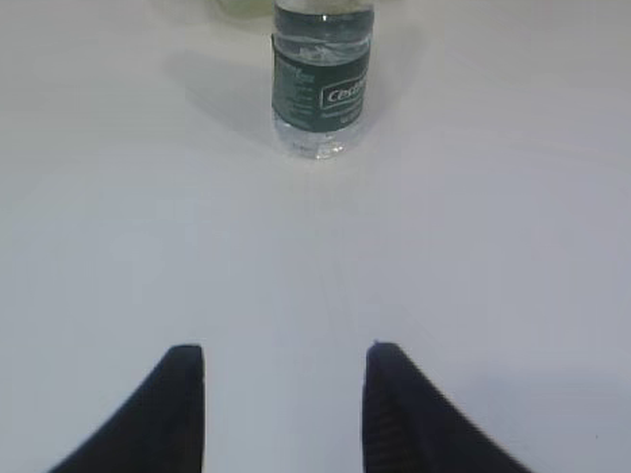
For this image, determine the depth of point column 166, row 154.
approximately 44.5 cm
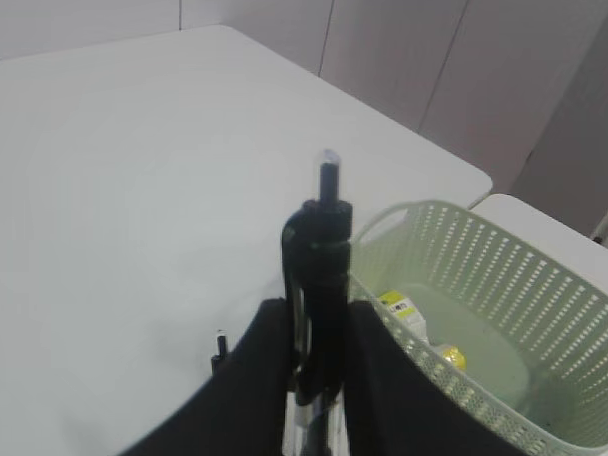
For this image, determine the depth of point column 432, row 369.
approximately 32.4 cm
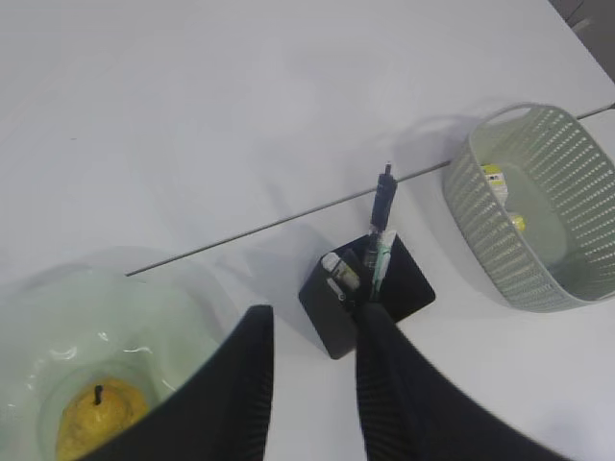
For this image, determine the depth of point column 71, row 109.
approximately 51.2 cm
